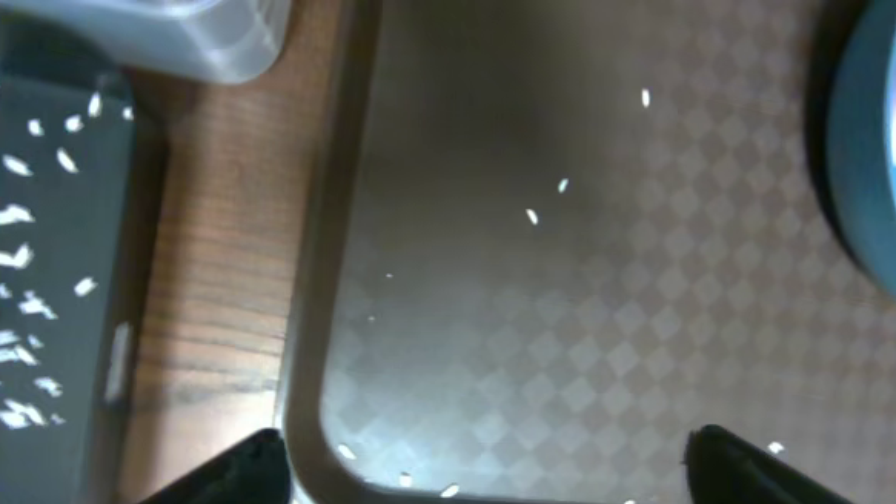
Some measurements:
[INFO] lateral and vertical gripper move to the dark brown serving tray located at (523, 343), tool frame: 0.016 m right / 0.041 m down.
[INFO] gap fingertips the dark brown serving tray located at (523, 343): 0.109 m.
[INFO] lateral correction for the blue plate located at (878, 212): Right.
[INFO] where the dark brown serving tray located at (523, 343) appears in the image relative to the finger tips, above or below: Above.
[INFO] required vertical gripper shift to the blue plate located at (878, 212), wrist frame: 0.012 m up.
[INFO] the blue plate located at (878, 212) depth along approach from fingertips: 0.107 m.
